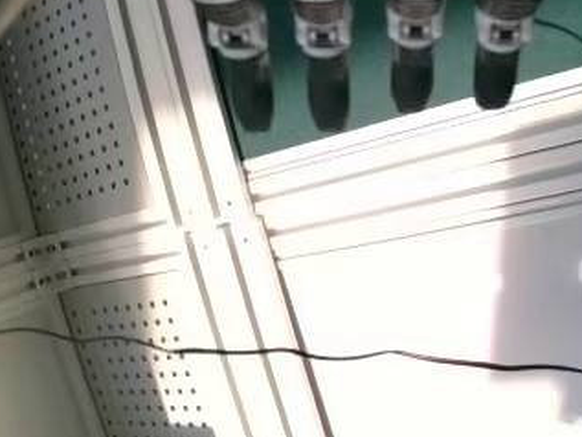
distance from camera to the point at (494,318) (inches)?
23.9 inches.
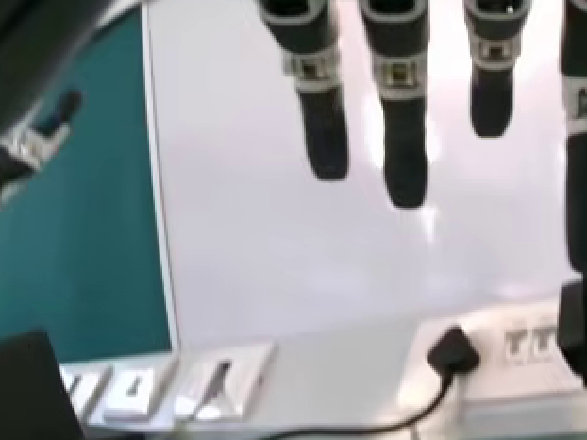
distance from camera to the point at (87,159) (inches)?
38.1 inches.
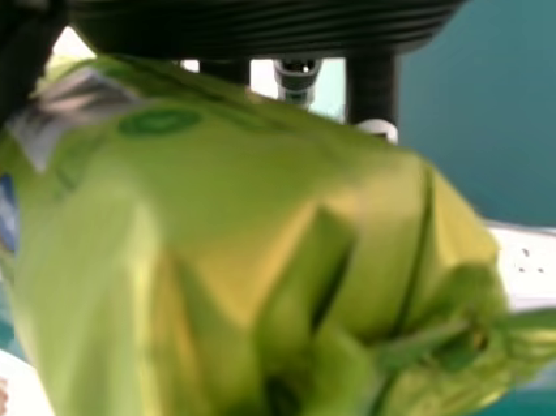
distance from camera to the point at (467,59) (inches)?
21.4 inches.
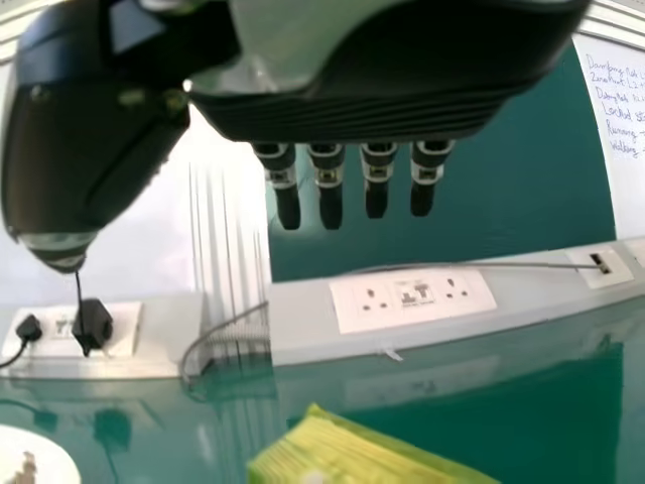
distance from camera to the point at (393,216) (inches)?
22.2 inches.
